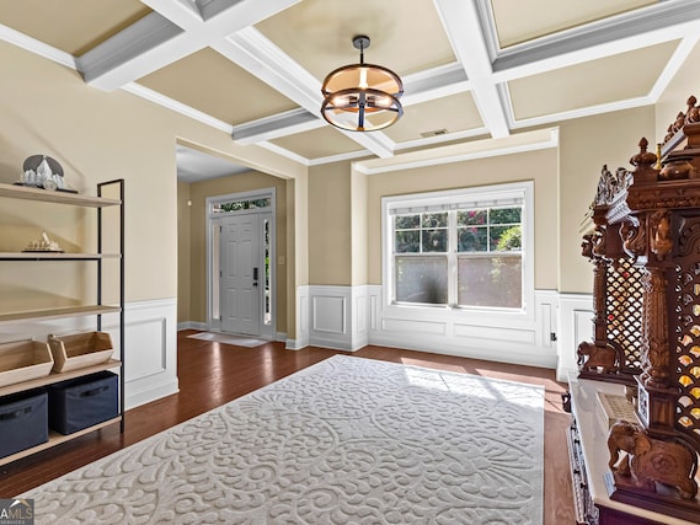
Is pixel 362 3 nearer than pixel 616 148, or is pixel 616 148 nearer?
pixel 362 3

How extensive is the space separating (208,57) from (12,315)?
2.16 m

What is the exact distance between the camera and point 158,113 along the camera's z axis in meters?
3.30

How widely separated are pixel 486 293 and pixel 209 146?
149 inches

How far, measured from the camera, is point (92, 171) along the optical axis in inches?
112

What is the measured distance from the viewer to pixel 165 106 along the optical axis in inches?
131

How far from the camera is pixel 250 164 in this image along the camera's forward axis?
4404mm

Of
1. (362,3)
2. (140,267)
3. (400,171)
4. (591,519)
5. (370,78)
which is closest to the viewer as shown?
(591,519)

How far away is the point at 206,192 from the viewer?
21.2 feet

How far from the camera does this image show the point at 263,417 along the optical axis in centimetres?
287

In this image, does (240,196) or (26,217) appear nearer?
(26,217)

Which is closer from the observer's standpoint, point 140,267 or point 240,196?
point 140,267

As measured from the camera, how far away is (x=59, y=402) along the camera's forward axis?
2.35m

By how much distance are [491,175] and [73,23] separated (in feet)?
14.0

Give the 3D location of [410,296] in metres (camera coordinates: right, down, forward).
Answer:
(0.89, 0.51, 5.34)

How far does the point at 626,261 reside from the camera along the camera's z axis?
6.20ft

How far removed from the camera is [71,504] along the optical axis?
1.85m

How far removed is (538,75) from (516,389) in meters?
2.78

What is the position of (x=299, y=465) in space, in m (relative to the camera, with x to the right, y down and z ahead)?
(-0.31, 1.23, 2.19)

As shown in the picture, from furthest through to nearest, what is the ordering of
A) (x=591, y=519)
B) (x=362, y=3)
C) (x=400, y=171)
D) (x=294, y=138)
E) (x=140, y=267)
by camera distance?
(x=400, y=171) > (x=294, y=138) > (x=140, y=267) > (x=362, y=3) > (x=591, y=519)

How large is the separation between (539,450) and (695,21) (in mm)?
2747

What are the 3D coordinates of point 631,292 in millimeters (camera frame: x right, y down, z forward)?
(1487, 156, 1912)

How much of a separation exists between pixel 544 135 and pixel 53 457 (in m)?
5.16
